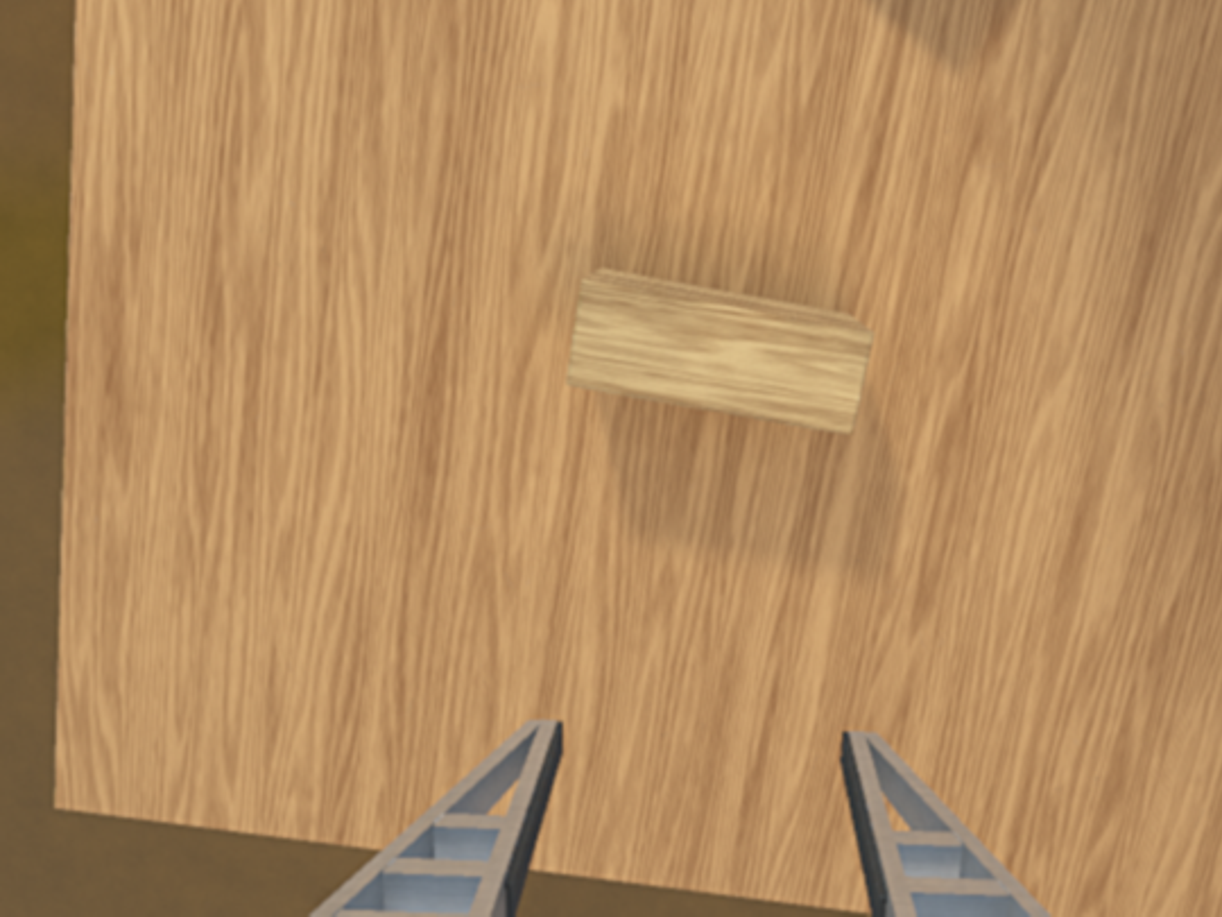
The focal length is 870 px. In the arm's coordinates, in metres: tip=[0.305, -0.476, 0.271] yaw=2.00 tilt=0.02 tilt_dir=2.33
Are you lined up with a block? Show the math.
Block: at (718, 352)
Where the gripper would land: (705, 384)
Offset right in the picture ≈ 0.005 m
Offset up in the picture ≈ 0.012 m
Picture right, in the arm's axes = (cos(yaw), sin(yaw)) = (cos(2.00), sin(2.00)) = (-0.416, 0.909)
Picture up, in the arm's axes = (-sin(yaw), cos(yaw)) = (-0.909, -0.416)
Move = offset right × picture right + offset up × picture up = 0.005 × (-0.416, 0.909) + 0.012 × (-0.909, -0.416) = (-0.013, 0.000) m
Target = tip + move = (0.305, -0.476) + (-0.013, 0.000) = (0.292, -0.476) m
Distance to move = √((-0.013)² + 0.000²) = 0.013 m
Lined up (within 0.02 m)? 0.013 < 0.02, so yes
